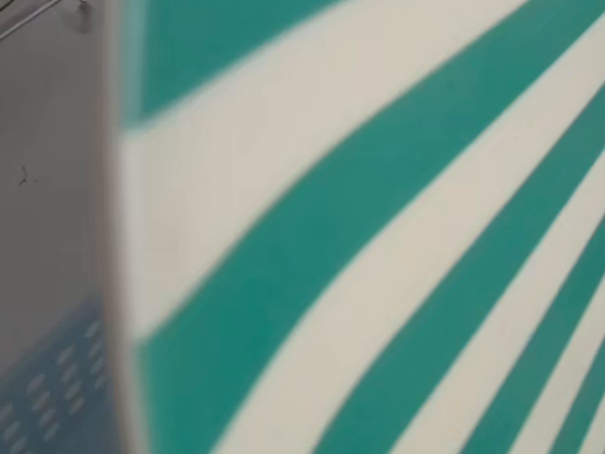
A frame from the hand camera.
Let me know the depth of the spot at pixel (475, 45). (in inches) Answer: 2.6
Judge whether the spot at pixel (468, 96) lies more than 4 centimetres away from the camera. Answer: Yep.
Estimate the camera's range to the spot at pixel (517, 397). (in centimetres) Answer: 8.9
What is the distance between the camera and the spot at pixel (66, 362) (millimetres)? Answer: 289
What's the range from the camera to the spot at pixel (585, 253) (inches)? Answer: 4.1
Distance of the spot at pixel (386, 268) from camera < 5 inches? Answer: Yep.
